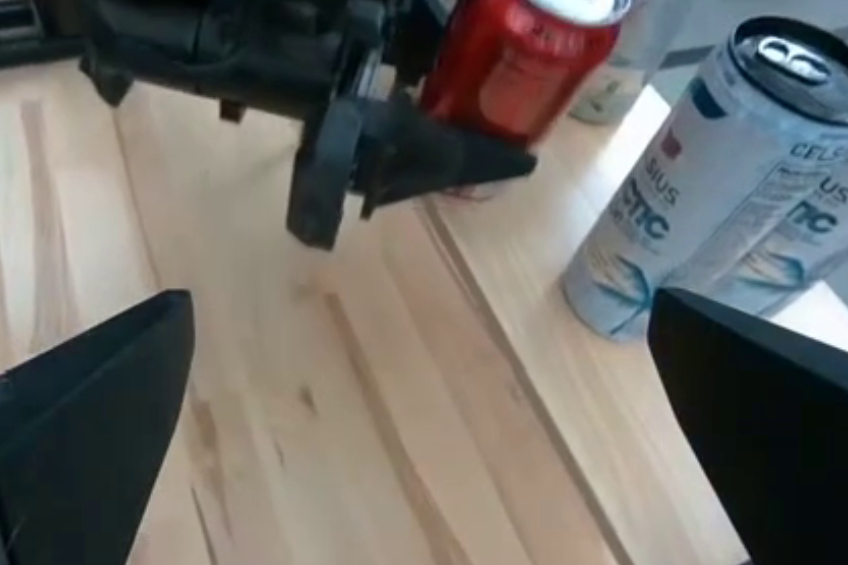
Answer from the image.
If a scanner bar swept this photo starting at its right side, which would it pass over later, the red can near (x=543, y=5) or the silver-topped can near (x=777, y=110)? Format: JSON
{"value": "the red can"}
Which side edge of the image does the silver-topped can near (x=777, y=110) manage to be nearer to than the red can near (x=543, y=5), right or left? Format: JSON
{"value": "right"}
